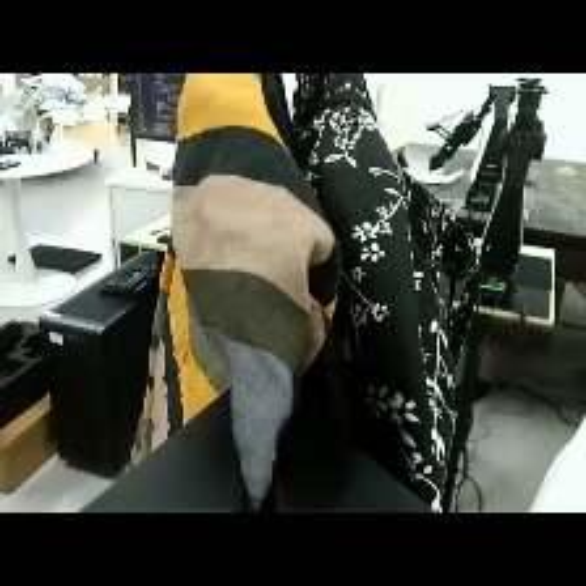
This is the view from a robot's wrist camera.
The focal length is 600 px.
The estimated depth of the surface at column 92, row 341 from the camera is 6ft.
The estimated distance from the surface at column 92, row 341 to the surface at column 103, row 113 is 11ft.
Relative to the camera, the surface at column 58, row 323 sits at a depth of 6ft.
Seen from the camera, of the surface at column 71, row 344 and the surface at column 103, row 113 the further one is the surface at column 103, row 113.
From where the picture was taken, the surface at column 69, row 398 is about 6ft away.
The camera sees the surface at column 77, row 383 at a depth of 6ft.
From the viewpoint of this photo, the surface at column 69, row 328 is 6ft away.
